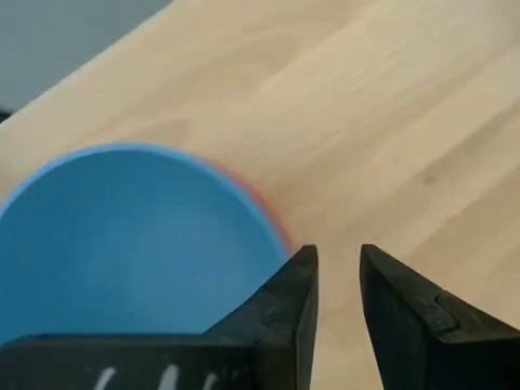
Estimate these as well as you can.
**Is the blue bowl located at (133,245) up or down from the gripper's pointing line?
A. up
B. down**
B.

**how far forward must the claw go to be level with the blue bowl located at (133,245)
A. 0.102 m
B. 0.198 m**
A.

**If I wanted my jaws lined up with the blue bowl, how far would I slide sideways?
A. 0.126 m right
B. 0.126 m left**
B.

